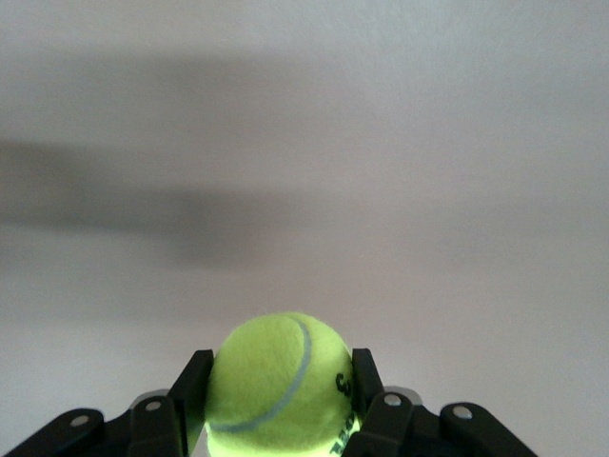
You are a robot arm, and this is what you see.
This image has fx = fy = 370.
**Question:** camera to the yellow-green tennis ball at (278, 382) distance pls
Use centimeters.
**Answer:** 12.6 centimeters.

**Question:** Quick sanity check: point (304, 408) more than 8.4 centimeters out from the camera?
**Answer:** Yes.

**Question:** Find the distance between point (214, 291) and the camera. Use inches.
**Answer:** 14.7 inches.

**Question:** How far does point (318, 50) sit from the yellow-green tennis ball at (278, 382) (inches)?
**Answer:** 9.4 inches.

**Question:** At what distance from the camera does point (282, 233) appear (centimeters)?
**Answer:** 34.5 centimeters.

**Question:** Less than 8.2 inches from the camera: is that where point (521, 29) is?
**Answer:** No.

